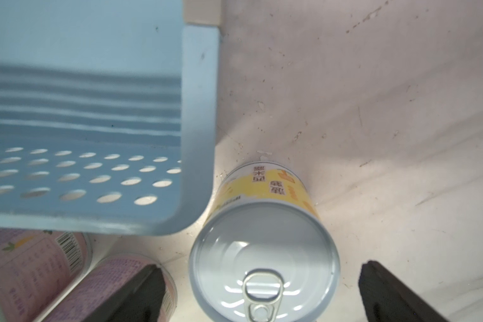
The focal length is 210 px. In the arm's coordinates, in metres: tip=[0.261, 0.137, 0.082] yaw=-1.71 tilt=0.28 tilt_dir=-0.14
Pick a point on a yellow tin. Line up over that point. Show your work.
Yellow tin: pixel (265, 230)
Spot straight below the gripper: (261, 256)
Error right in the image ≈ 0.002 m
Error up in the image ≈ 0.013 m
Image right, in the arm's axes = (cos(yaw), sin(yaw)) = (cos(-1.71), sin(-1.71)) = (-0.139, -0.990)
Image up, in the arm's axes = (-sin(yaw), cos(yaw)) = (0.990, -0.139)
Move = error right · image right + error up · image up = 0.002 · (-0.139, -0.990) + 0.013 · (0.990, -0.139) = (0.013, -0.004) m
New position = tip + move = (0.261, 0.137) + (0.013, -0.004) = (0.274, 0.133) m
Distance to move = √(0.013² + (-0.004)²) = 0.014 m
Lined up already (within 0.02 m)? 0.014 < 0.02, so yes
